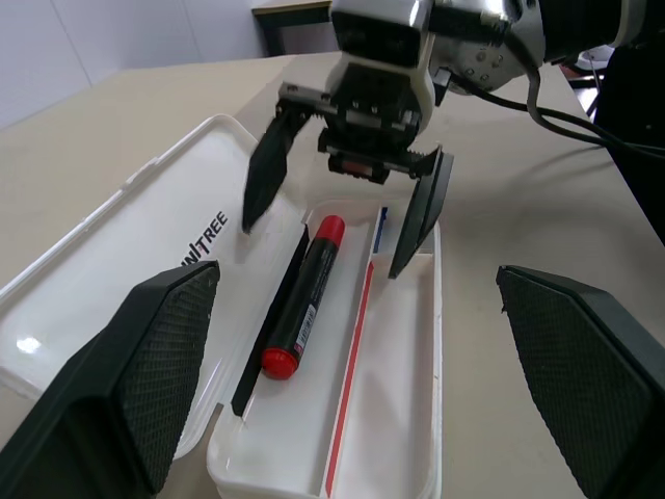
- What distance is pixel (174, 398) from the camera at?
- about 7.4 centimetres
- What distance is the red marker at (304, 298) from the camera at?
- about 21.9 centimetres
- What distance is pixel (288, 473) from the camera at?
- about 16.2 centimetres
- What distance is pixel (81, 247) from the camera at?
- about 15.6 centimetres
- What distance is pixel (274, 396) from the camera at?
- about 19.2 centimetres
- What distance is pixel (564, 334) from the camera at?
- about 7.4 centimetres
